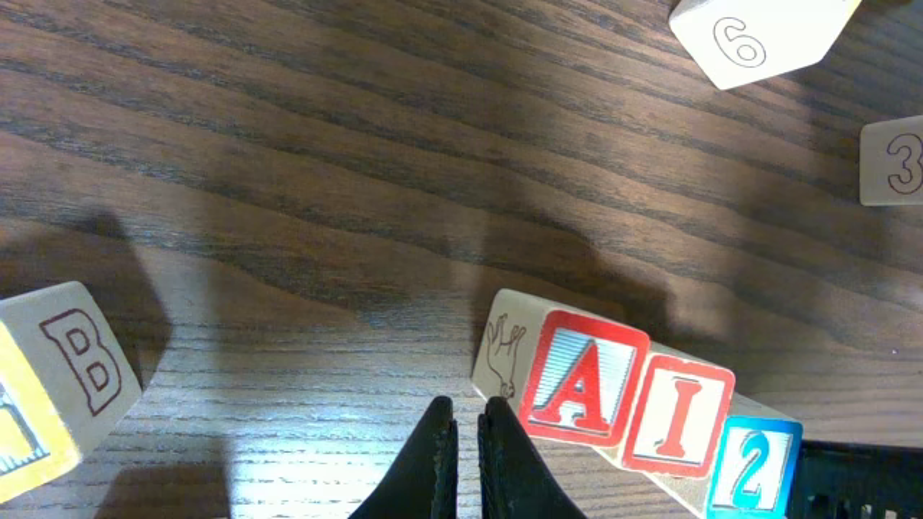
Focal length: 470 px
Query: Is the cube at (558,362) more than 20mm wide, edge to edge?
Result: yep
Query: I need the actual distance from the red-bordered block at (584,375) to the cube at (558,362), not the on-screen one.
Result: 7mm
